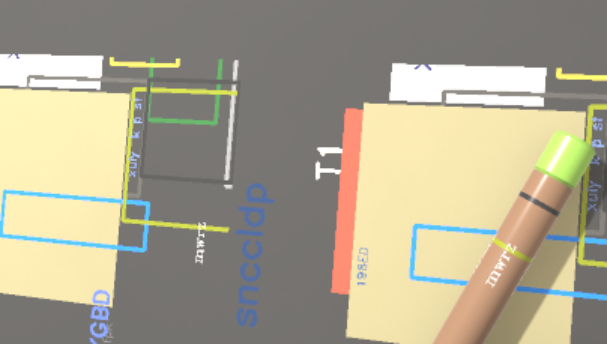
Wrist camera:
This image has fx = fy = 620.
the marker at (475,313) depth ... 174 mm.
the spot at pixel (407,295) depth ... 194 mm.
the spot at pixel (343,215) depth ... 203 mm.
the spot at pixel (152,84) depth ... 231 mm.
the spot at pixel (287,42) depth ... 214 mm.
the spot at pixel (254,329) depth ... 212 mm.
